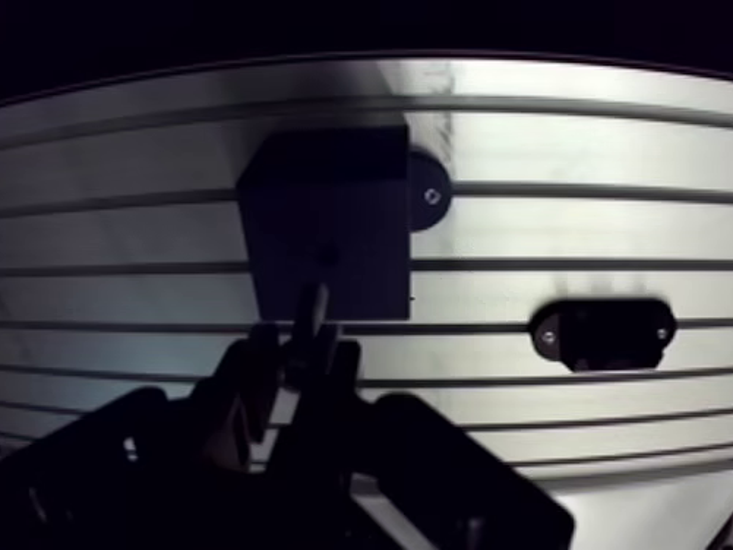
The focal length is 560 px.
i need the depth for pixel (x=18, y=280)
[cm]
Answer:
It's about 36.4 cm away.
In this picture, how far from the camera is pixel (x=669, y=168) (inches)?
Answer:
Somewhere near 11.2 in.
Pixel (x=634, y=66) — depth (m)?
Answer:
That's 0.259 m.
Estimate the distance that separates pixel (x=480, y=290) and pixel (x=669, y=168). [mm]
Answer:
Roughly 138 mm in a straight line.
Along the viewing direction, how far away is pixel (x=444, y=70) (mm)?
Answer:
Looks like 268 mm.
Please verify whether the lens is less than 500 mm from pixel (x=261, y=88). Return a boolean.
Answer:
true
